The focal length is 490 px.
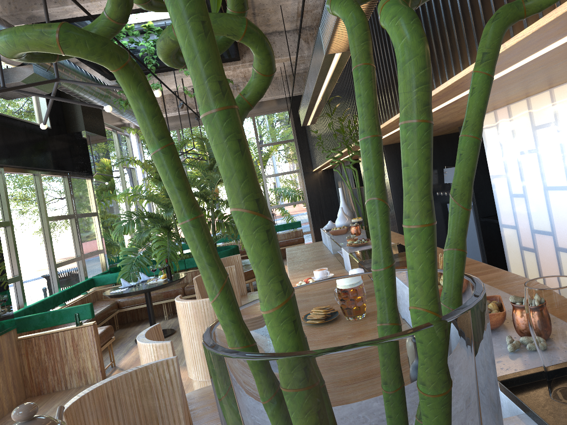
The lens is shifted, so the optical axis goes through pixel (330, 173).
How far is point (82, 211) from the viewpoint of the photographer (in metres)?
8.20

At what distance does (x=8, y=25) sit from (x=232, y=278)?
3399 mm

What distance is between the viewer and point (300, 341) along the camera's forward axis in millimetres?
280

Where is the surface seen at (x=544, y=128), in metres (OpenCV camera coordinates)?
(1.57, -0.33, 3.60)

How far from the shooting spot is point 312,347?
1.45ft

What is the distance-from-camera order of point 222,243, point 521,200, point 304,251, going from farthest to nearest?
1. point 222,243
2. point 304,251
3. point 521,200

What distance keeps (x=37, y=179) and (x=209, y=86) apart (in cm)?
807

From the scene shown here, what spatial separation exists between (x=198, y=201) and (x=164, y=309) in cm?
204

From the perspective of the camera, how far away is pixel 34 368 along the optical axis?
523 centimetres

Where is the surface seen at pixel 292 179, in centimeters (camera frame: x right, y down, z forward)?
(-100, 15, 1281)

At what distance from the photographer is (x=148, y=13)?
8.55 m

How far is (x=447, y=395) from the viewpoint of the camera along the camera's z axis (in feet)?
0.89

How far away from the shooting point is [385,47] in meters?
3.63

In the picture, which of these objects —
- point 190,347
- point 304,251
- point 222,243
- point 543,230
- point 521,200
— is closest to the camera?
point 190,347

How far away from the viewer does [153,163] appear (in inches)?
342

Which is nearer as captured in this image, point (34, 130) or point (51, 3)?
point (51, 3)

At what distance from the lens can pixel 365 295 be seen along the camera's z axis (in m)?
0.45

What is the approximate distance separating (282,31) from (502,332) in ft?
26.4

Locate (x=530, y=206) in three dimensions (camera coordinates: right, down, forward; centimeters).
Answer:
(163, 27, 402)

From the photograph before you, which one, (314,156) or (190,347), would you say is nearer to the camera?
(190,347)

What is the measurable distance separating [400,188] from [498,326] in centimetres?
539

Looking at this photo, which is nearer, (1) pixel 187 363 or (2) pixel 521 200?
(1) pixel 187 363

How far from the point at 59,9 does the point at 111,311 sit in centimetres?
436
